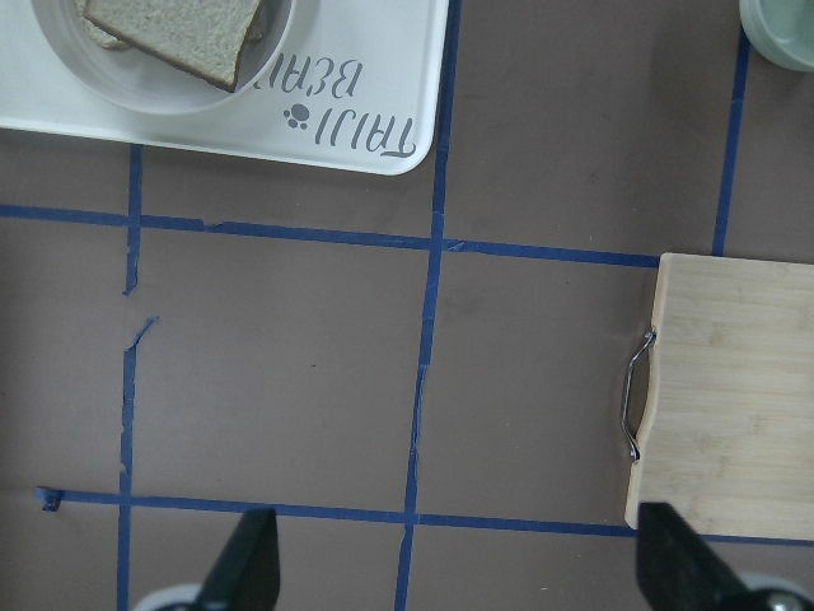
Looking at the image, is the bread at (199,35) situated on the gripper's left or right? left
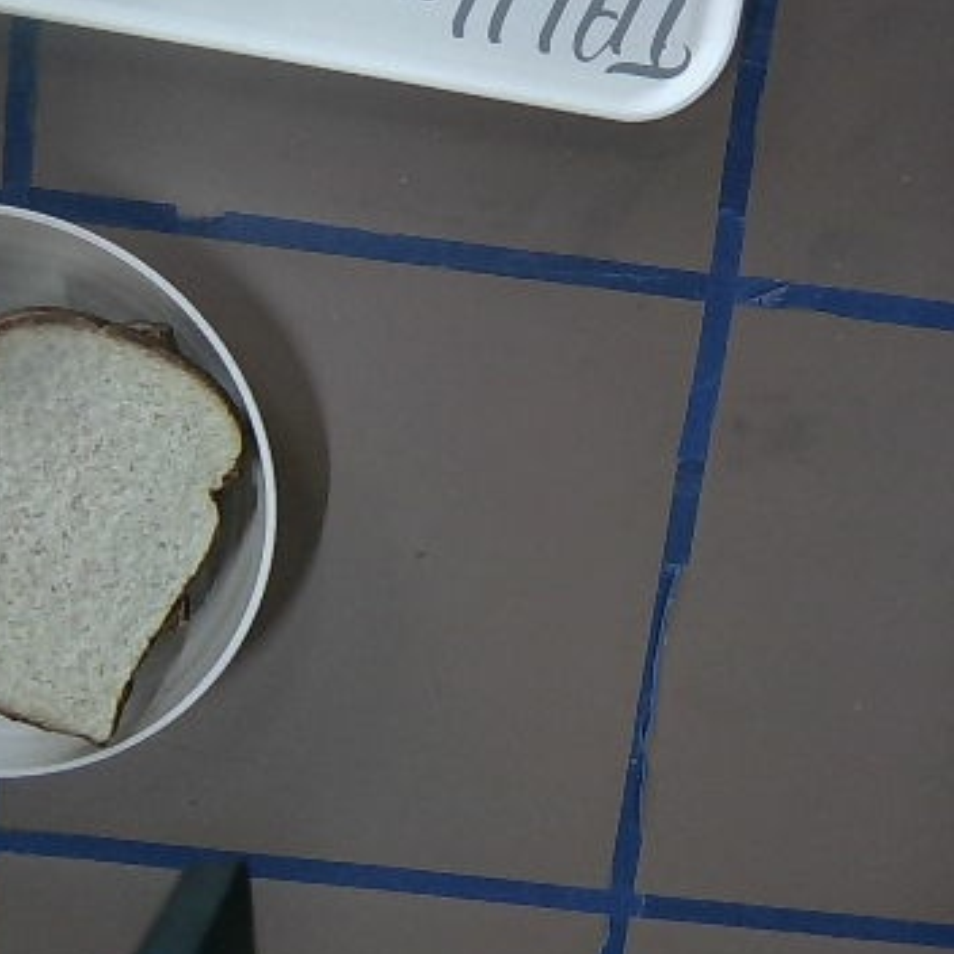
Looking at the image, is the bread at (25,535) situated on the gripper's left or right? left
